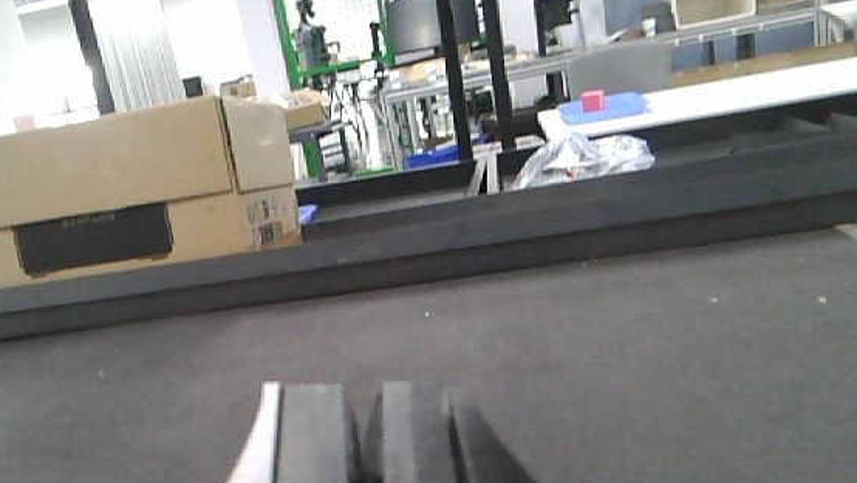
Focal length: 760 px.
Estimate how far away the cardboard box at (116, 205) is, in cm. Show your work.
Real size ~ 21.1 cm
Edges: (103, 117), (126, 269)
Apparent size = sqrt((126 - 103)**2 + (269 - 117)**2) = 154 px
Depth = focal length * real size / apparent size = 760 * 21.1 / 154 = 104.1 cm
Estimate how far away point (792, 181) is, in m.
0.87
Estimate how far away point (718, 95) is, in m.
2.01
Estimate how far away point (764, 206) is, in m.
0.88
